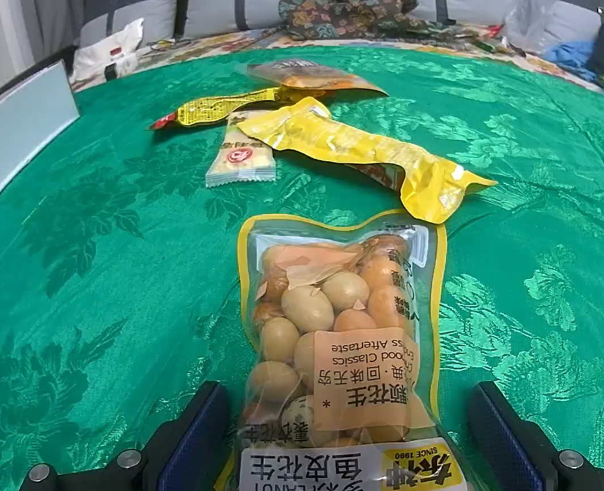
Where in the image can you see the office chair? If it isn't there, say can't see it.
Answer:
can't see it
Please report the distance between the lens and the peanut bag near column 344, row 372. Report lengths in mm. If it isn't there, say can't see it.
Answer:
around 92mm
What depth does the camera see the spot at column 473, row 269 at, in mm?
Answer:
around 145mm
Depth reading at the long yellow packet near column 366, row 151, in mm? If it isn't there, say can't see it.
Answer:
around 192mm
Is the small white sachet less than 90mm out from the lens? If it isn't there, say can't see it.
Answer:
no
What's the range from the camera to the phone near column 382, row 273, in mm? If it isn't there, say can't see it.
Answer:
can't see it
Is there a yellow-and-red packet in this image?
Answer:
yes
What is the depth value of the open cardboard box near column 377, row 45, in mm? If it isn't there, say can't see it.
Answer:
can't see it
